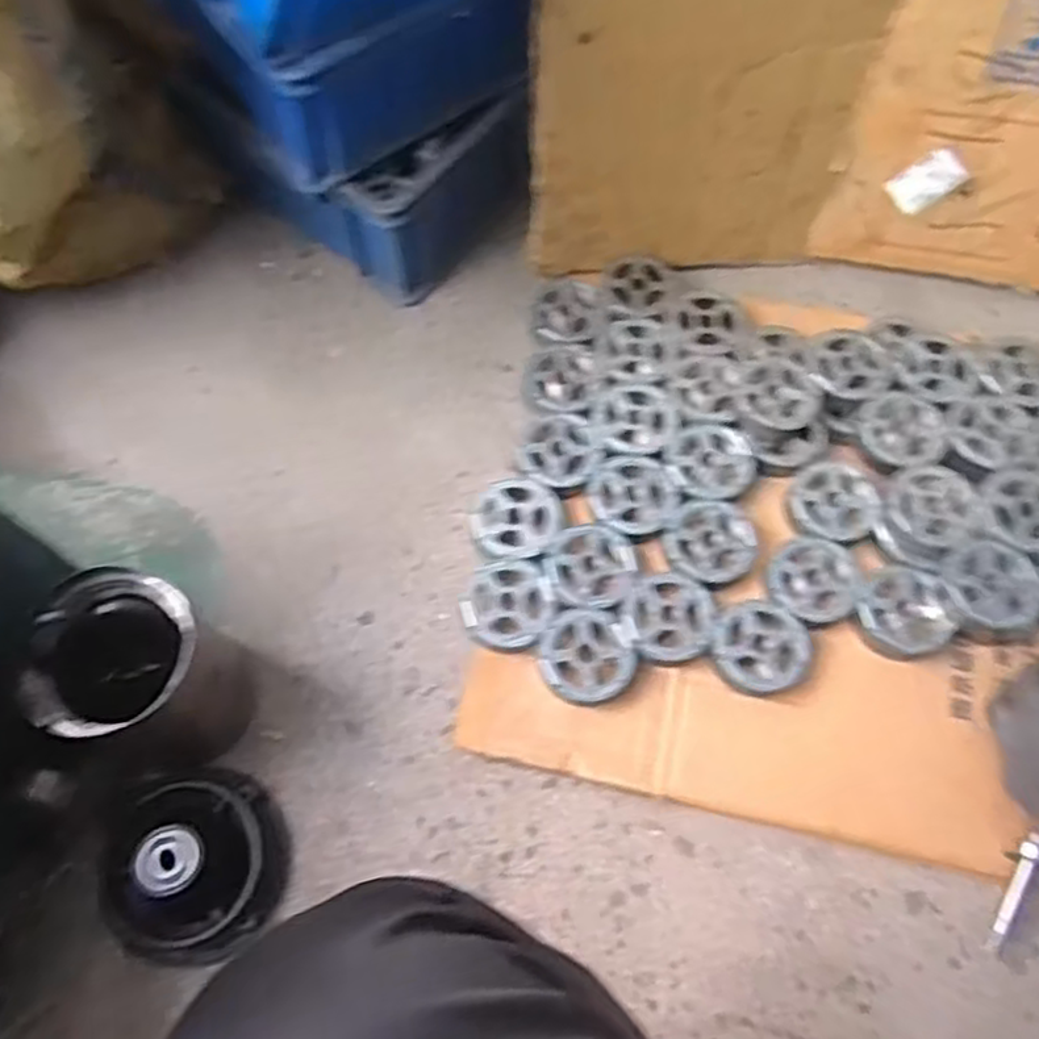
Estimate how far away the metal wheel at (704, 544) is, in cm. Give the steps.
Opposite edges: (661, 543), (758, 543)
True span ≈ 8.6 cm
Span in pixels = 758 - 661 = 97 px
Focal length ≈ 880 px
Distance from the camera = focal length * true span / span in pixels = 880 * 8.6 / 97 = 78.0 cm
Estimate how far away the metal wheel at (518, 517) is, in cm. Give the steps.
Opposite edges: (469, 520), (566, 520)
True span ≈ 8.7 cm
Span in pixels = 566 - 469 = 97 px
Distance from the camera = focal length * true span / span in pixels = 880 * 8.7 / 97 = 78.9 cm
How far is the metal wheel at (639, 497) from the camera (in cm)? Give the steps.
Opposite edges: (585, 496), (682, 496)
True span ≈ 8.8 cm
Span in pixels = 682 - 585 = 97 px
Distance from the camera = focal length * true span / span in pixels = 880 * 8.8 / 97 = 79.8 cm
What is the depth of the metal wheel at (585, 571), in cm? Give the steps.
Opposite edges: (543, 566), (638, 566)
True span ≈ 8.3 cm
Span in pixels = 638 - 543 = 95 px
Distance from the camera = focal length * true span / span in pixels = 880 * 8.3 / 95 = 76.9 cm
